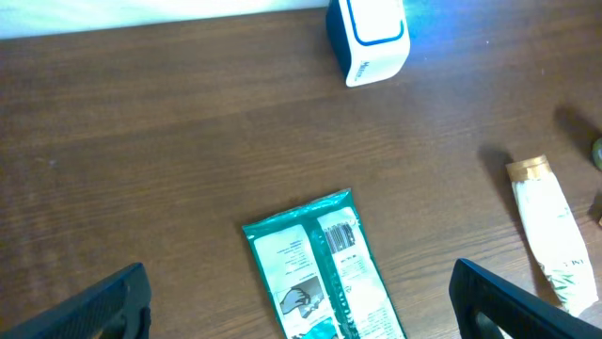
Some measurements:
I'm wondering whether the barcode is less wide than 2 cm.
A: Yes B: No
B
